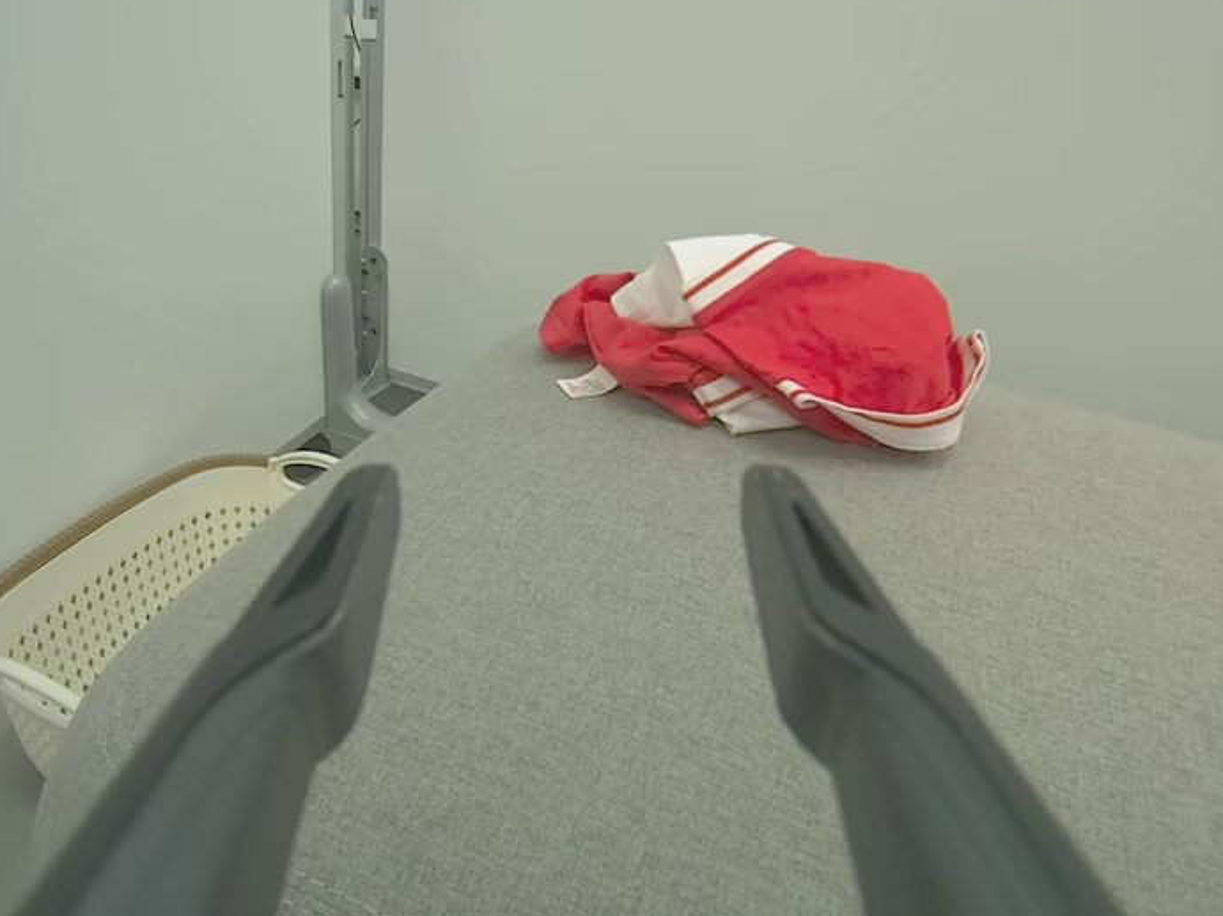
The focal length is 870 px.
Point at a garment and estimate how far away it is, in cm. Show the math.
Position in the image: (755, 333)
Edge pixels: (562, 295), (980, 382)
Span in pixels = sqrt((980 - 562)^2 + (382 - 295)^2) = 427 px
Physical span ≈ 23.9 cm
Distance = focal length * physical span / span in pixels = 870 * 23.9 / 427 = 48.7 cm
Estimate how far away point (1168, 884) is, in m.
0.255
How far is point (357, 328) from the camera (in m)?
1.050
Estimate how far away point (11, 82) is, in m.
0.524
